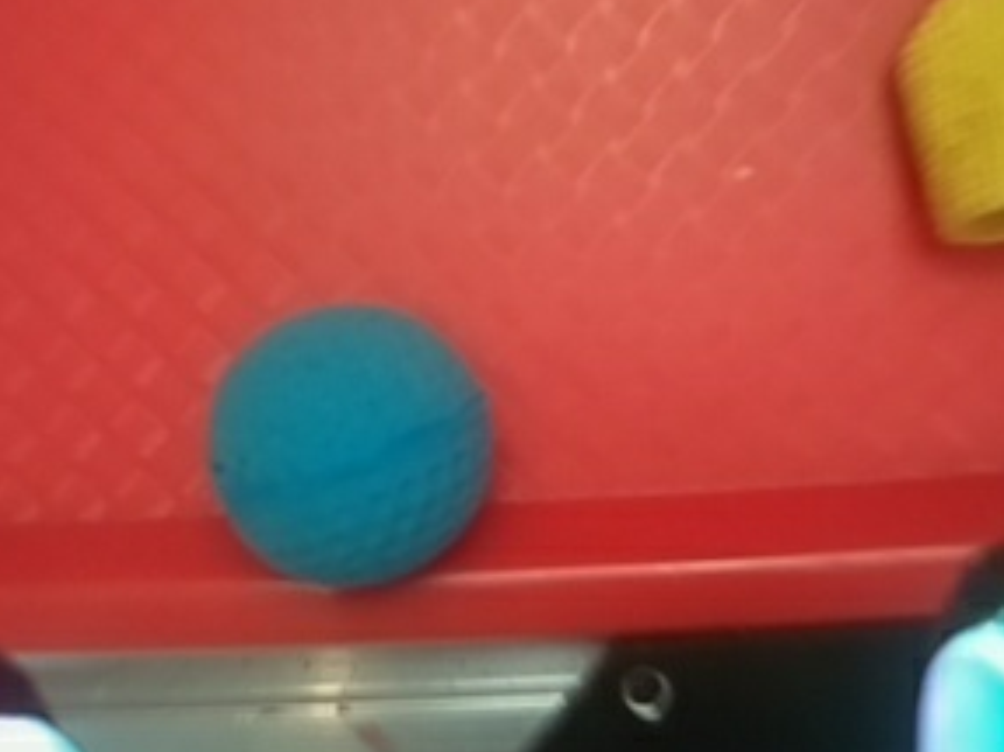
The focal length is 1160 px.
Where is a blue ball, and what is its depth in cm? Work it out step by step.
Position in the image: (348, 417)
Opposite edges: (211, 447), (488, 447)
Apparent size = 488 - 211 = 277 px
Physical size: about 3.7 cm
Distance from the camera = focal length * physical size / apparent size = 1160 * 3.7 / 277 = 15.5 cm
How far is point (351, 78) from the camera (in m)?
0.19
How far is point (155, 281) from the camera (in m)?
0.19
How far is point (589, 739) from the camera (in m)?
0.17
